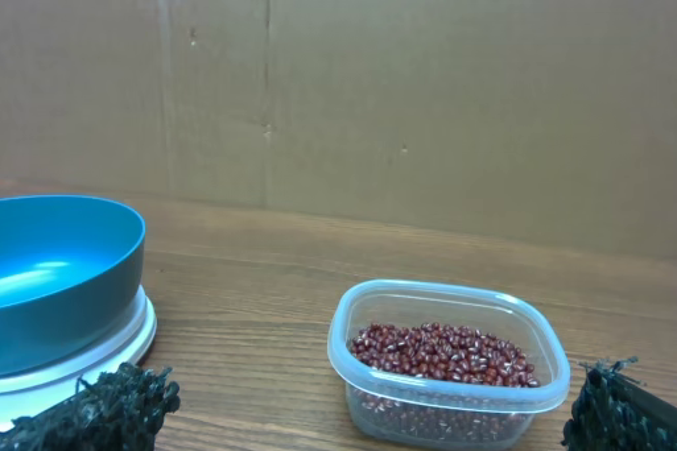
(1) gripper needs to line up with the bowl seen at (48,248) — move left or right?
Solution: left
(2) Would the gripper fingertips overshoot the bowl seen at (48,248) given a forward move of 40 cm? (Y/N)
Solution: Y
